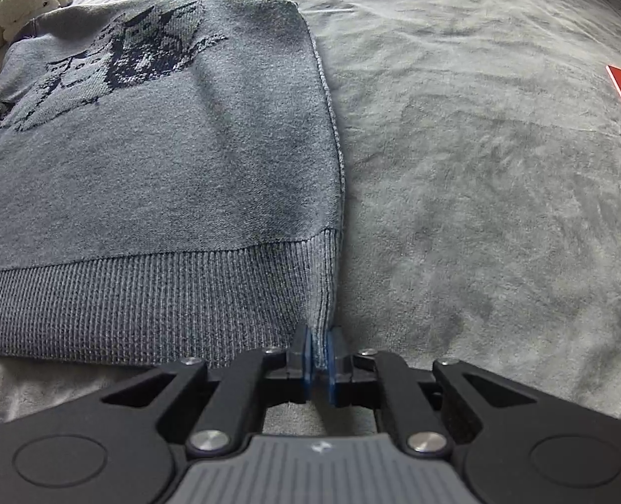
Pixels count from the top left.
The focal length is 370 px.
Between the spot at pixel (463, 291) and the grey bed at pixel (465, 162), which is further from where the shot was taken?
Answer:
Probably the grey bed at pixel (465, 162).
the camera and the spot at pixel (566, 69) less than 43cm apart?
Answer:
yes
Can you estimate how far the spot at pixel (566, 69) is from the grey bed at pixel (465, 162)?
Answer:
About 19.7cm, straight-line.
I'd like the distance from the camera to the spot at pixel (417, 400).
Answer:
Looks like 7.2cm.
